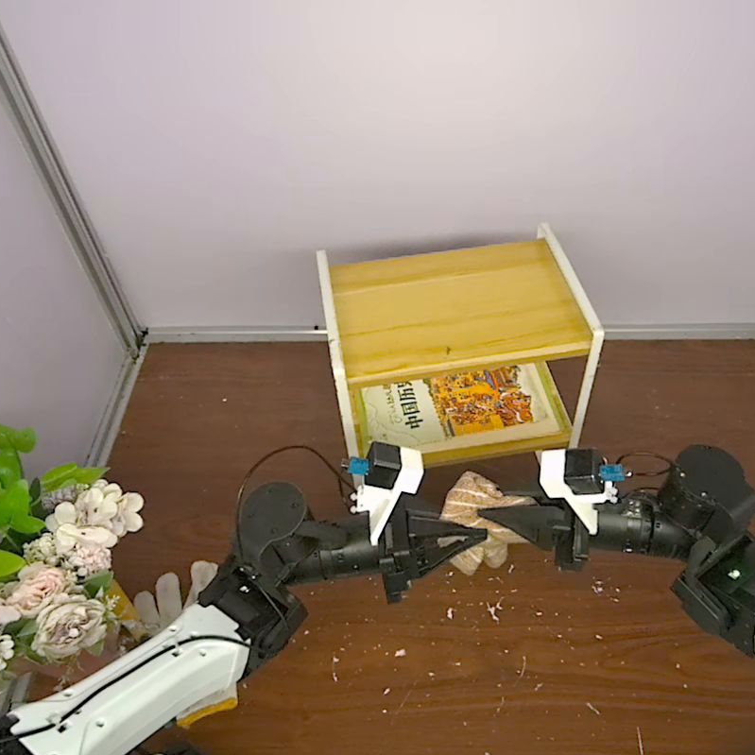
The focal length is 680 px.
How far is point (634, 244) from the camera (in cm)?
111.4
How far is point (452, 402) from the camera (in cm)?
91.6
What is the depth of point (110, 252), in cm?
116.2
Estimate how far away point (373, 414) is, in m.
0.905
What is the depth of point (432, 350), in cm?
75.5
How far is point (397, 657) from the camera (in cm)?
87.3
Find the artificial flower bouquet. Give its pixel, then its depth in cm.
(32, 538), 66.1 cm
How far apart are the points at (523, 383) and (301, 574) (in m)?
0.432
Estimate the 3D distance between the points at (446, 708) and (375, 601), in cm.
16.3
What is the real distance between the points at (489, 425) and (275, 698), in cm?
43.2
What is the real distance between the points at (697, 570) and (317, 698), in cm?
50.5
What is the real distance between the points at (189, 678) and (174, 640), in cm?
3.3
